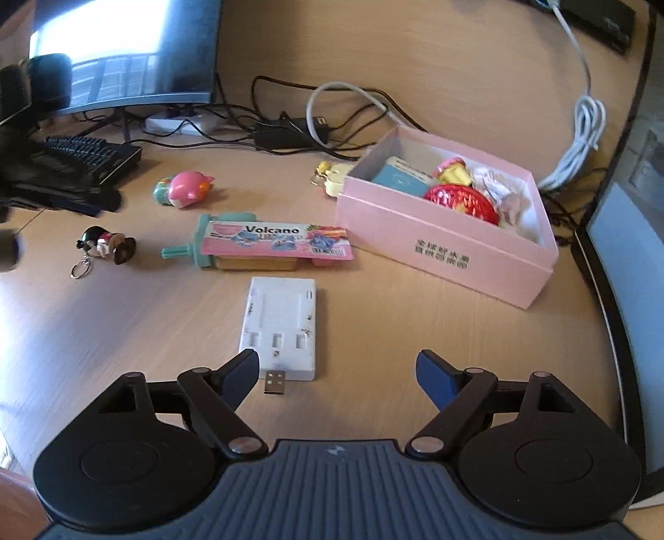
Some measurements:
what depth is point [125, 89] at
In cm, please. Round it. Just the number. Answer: 36
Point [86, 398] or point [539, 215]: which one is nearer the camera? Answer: point [86, 398]
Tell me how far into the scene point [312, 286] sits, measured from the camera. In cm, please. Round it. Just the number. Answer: 24
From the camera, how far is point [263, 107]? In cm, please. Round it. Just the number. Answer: 48
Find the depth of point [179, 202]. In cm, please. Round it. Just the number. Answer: 31
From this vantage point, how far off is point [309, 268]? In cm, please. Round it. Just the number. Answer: 27
